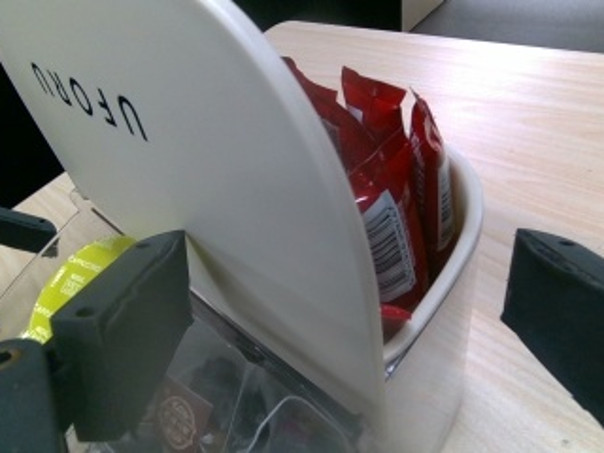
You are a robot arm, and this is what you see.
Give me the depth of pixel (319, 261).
6.6 cm
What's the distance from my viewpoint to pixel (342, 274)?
6.4 cm
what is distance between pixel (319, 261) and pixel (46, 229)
23.9 cm
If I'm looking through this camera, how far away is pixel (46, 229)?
24.8 cm
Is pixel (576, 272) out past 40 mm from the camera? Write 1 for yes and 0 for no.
1
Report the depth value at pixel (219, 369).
13.1 cm
